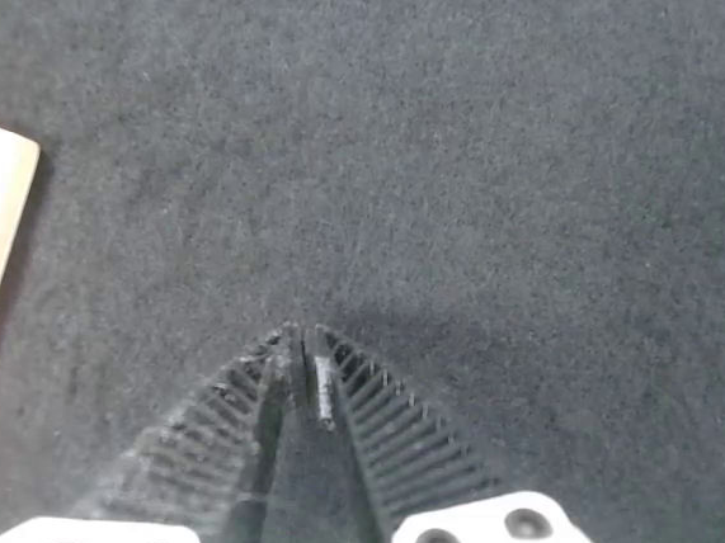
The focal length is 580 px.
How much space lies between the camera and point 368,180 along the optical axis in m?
0.134

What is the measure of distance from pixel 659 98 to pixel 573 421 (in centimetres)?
7.9

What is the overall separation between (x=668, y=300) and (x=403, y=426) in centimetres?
8.1

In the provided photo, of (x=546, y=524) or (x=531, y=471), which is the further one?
(x=531, y=471)

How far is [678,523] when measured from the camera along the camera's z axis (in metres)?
0.139

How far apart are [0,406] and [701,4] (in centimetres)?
18.8

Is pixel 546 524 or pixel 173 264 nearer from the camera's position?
pixel 546 524

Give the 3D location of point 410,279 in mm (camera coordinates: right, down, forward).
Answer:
(11, 2, 134)

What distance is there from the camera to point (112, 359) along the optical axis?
0.129 m

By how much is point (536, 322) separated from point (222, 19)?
3.96 inches

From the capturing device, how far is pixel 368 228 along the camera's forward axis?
0.438 feet

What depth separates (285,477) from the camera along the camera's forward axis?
13.2 cm

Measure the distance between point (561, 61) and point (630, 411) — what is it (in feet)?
0.276

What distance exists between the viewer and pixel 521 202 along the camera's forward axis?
0.136m

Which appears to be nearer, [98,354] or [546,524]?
[546,524]

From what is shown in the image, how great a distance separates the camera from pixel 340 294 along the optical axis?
133 mm

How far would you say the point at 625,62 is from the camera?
0.138 m

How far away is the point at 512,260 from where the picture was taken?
0.136 m

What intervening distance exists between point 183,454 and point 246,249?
0.054m

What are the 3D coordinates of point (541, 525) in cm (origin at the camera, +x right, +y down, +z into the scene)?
(2.4, 3.4, 7.7)

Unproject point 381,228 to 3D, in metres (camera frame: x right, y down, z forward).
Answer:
(0.004, -0.010, 0.134)
